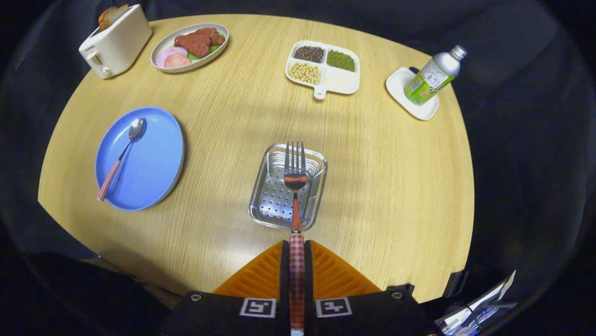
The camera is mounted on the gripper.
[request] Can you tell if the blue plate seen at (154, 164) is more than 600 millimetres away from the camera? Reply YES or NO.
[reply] NO
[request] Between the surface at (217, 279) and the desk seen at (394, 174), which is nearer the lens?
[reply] the surface at (217, 279)
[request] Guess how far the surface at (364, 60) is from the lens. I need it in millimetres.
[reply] roughly 424 millimetres
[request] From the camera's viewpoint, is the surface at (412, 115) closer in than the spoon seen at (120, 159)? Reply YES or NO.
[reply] NO
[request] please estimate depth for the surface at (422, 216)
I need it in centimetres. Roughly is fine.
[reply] roughly 32 centimetres
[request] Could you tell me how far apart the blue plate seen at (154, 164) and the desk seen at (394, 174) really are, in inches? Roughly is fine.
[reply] roughly 16 inches
